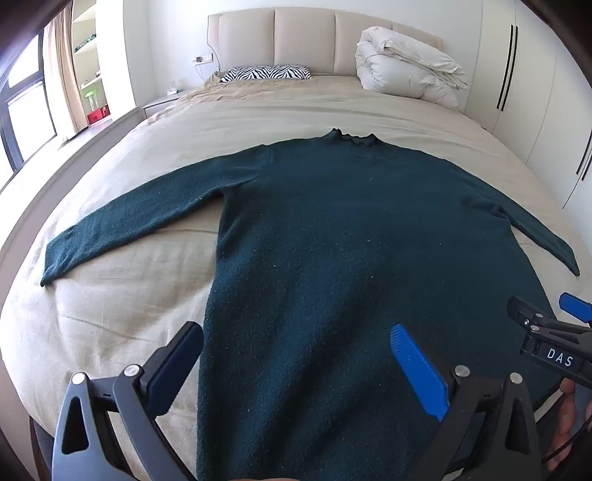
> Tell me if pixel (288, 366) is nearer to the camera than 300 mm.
Yep
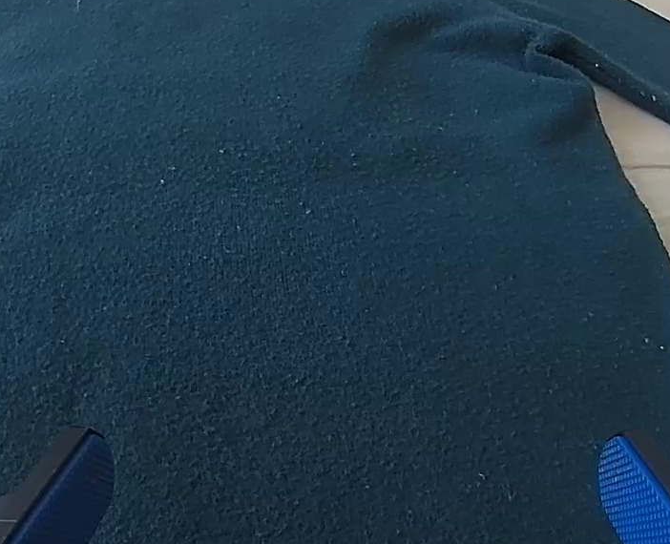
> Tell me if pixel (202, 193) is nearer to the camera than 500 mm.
Yep
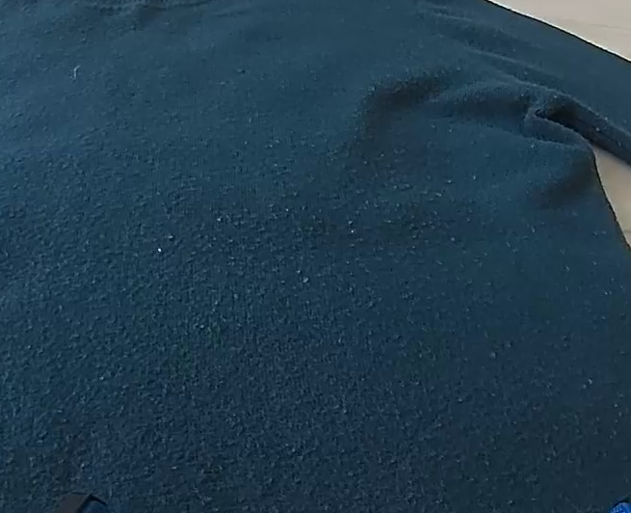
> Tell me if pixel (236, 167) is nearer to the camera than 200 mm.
Nope
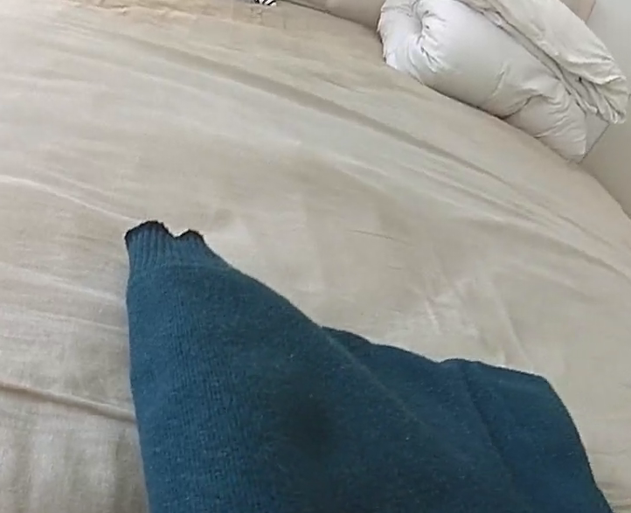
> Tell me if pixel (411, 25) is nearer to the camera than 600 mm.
Nope
